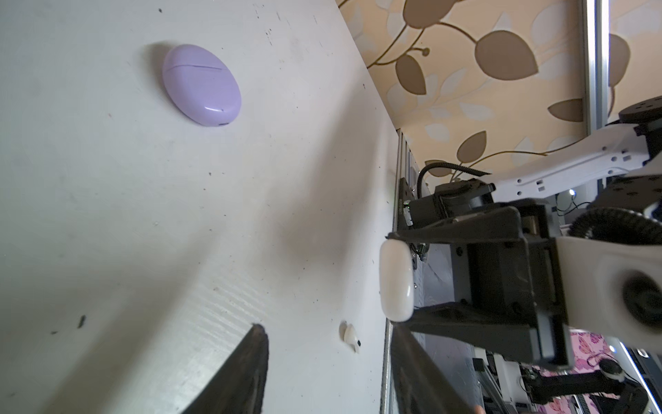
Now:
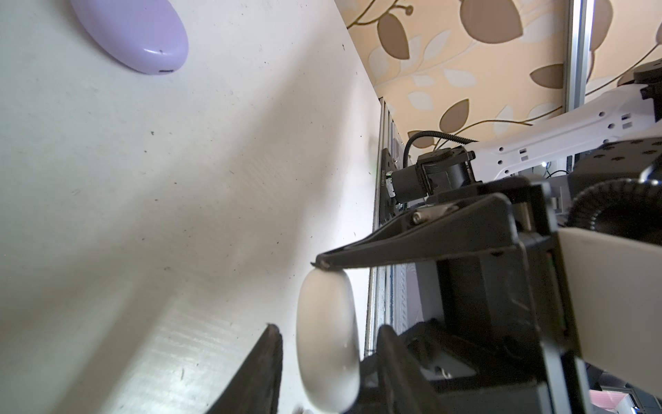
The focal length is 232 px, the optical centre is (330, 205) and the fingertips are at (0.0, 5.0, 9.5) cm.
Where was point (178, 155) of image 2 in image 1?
[228, 191]
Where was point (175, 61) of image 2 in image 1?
[231, 116]
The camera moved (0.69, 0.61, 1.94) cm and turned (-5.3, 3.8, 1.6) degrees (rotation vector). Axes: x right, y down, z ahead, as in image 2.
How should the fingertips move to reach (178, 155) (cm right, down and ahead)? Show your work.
Match in image 1: (228, 191)
Lens distortion: small
Corrected for the turn = (228, 191) rotated by (5.3, -3.8, -1.6) degrees = (207, 172)
Parallax in x = 207 - 178 = 29 px
Pixels from centre = 207 - 330 = -123 px
Depth = (focal length × move right - pixels from centre × move ahead) / parallax = (232 × 0.69 - (-123) × 1.94) / 29 = (160.08 - (-238.62)) / 29 = 398.7 / 29 = 13.7 cm
Right of the camera ≈ -9.0 cm
Down from the camera ≈ -2.8 cm
Offset = (right, down, depth) - fingertips = (-9.0, -2.8, 13.7) - (0.0, 5.0, 9.5) = (-9.0, -7.8, 4.2) cm
Between the fingers? no
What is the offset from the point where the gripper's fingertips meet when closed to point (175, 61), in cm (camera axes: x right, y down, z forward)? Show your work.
Match in image 1: (231, 116)
Lens distortion: small
Corrected for the turn = (231, 116) rotated by (5.3, -3.8, -1.6) degrees = (205, 90)
Parallax in x = 205 - 175 = 30 px
Pixels from centre = 205 - 330 = -125 px
Depth = (focal length × move right - pixels from centre × move ahead) / parallax = (232 × 0.69 - (-125) × 1.94) / 30 = (160.08 - (-242.5)) / 30 = 402.58 / 30 = 13.4 cm
Right of the camera ≈ -9.0 cm
Down from the camera ≈ -7.9 cm
Offset = (right, down, depth) - fingertips = (-9.0, -7.9, 13.4) - (0.0, 5.0, 9.5) = (-9.0, -12.9, 3.9) cm
Between the fingers? no
